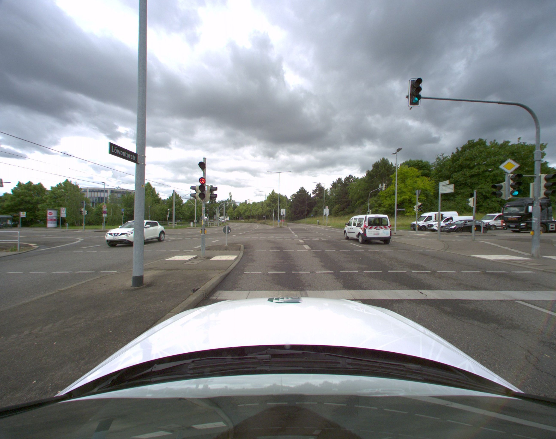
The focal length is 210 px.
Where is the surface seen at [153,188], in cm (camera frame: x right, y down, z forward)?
(-3936, -903, 6395)

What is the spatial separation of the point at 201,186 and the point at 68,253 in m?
7.73

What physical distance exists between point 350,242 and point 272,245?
5045 millimetres

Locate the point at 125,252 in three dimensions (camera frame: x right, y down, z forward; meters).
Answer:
(-7.66, 1.64, 10.20)

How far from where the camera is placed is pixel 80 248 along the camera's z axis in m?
11.7

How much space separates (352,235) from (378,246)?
3186 millimetres

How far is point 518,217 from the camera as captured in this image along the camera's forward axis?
71.7ft

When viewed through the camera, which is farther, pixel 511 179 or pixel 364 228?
pixel 511 179

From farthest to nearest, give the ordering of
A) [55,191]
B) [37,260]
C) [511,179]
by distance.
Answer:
[55,191] → [511,179] → [37,260]

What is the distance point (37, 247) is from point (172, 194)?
61.6 metres

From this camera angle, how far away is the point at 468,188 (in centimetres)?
4314

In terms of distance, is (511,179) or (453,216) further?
(511,179)

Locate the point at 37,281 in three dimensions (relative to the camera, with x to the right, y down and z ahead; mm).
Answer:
(-6166, 1578, 5255)

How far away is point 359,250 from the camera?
10026mm

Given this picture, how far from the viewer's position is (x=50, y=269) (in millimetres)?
6536

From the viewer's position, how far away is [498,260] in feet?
24.3

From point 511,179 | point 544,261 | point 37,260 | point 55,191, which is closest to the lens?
point 544,261

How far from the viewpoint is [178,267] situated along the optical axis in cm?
639

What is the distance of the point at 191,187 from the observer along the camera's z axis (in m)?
8.06

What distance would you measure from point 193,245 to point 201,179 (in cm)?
599

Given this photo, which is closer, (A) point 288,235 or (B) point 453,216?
(A) point 288,235

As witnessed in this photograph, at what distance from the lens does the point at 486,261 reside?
734 centimetres

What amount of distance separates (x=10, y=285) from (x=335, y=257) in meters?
9.14
